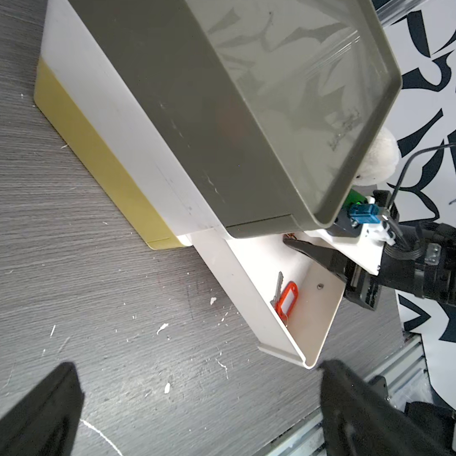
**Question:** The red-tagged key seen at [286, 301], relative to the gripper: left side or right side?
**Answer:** right

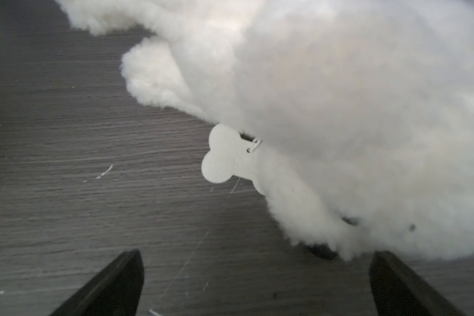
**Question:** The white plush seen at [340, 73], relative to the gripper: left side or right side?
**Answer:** right

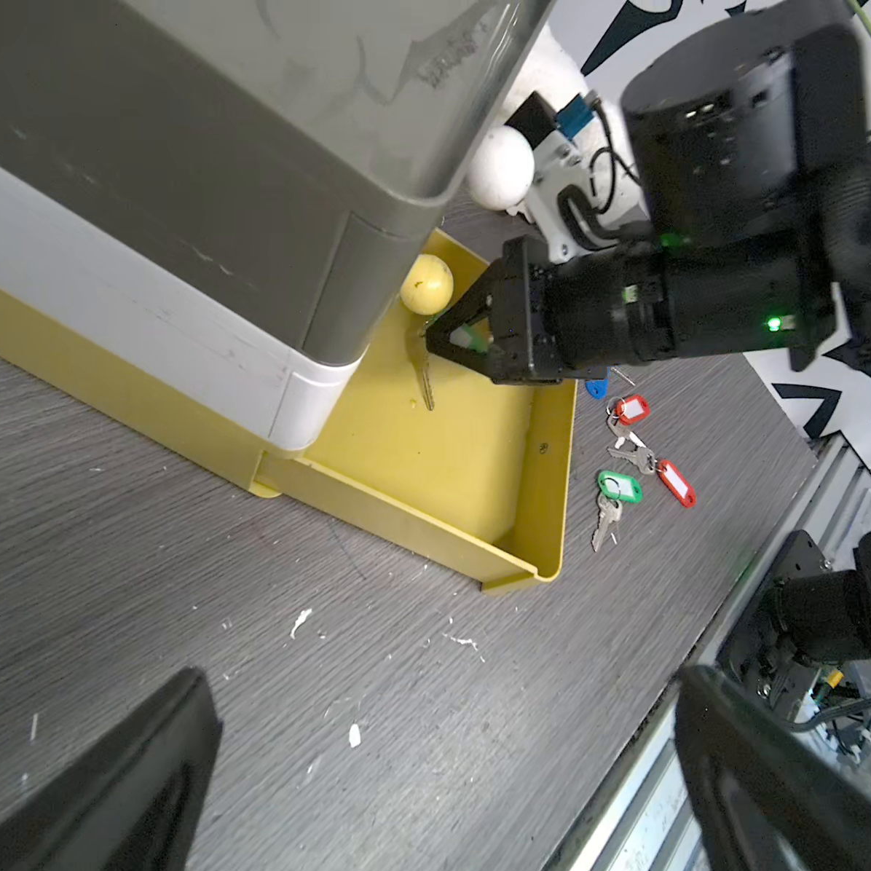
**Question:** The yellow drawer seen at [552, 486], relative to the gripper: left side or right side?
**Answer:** right

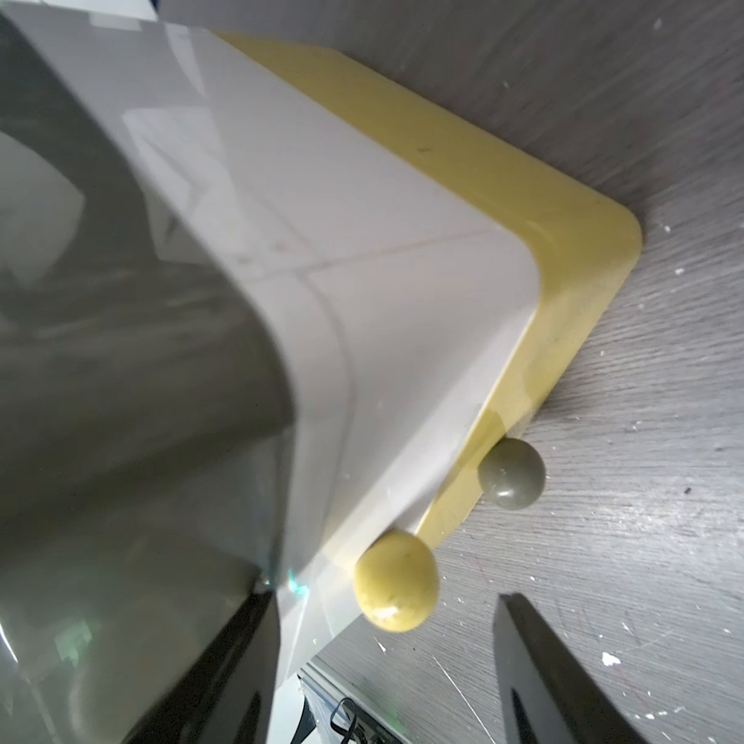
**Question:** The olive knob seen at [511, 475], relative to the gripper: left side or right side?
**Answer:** right

